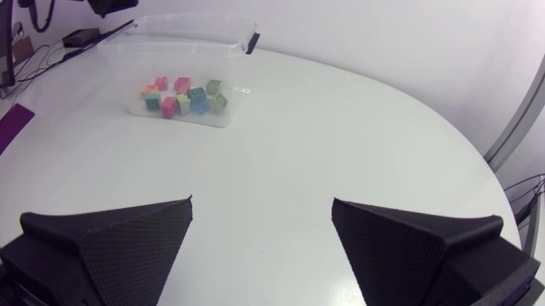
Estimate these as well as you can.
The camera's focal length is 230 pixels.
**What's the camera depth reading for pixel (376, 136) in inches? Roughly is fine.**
From the lens, pixel (376, 136) is about 19 inches away.

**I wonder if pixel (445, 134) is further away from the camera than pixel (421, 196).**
Yes

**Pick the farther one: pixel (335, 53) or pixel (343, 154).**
Ranking pixel (335, 53) and pixel (343, 154) by depth, the farther comes out as pixel (335, 53).

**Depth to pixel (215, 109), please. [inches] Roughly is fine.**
The depth at pixel (215, 109) is 16 inches.

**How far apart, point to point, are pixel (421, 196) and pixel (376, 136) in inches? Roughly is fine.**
Pixel (421, 196) and pixel (376, 136) sit about 7 inches from each other.

